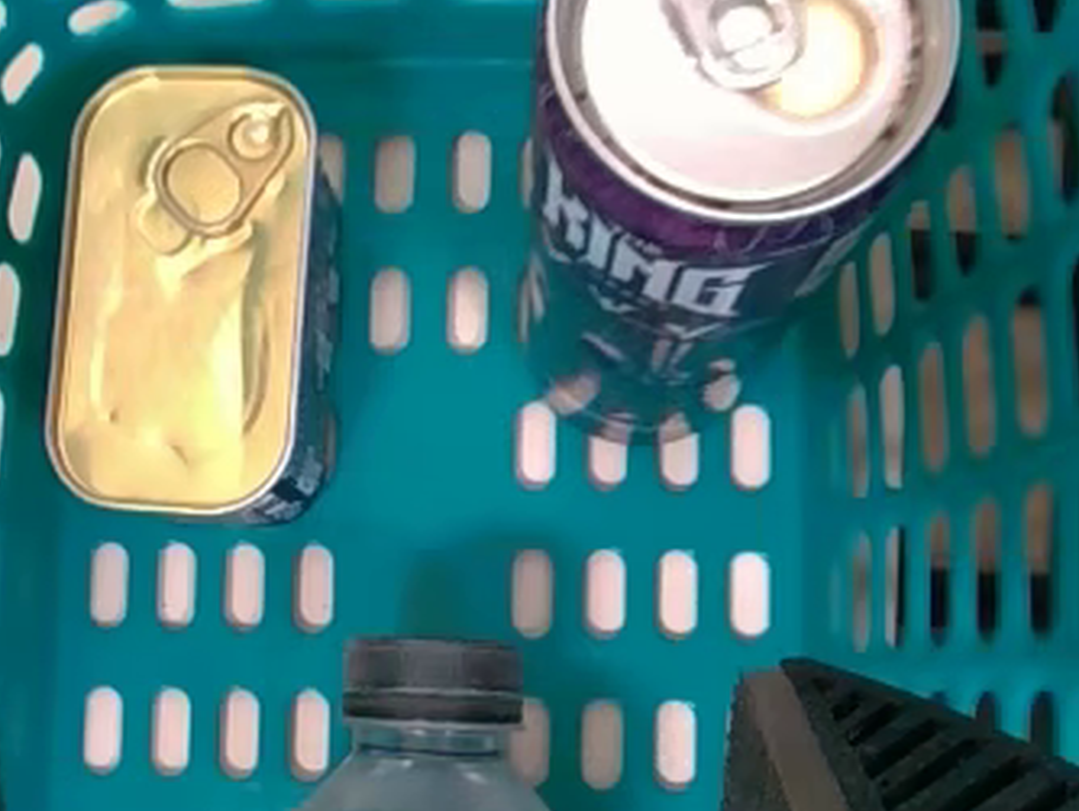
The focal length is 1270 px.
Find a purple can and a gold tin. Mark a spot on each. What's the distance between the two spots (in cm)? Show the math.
Purple can: at (744, 69), depth ≈ 16.8 cm
Gold tin: at (198, 292), depth ≈ 27.9 cm
Offset across the image ≈ 9.5 cm
Depth offset = 27.9 − 16.8 = 11.1 cm
Total distance = √(offset across the image² + depth offset²) = √(9.5² + 11.1²) = 14.6 cm
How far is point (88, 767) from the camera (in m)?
0.322
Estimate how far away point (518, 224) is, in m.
0.325
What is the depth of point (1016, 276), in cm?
21.4
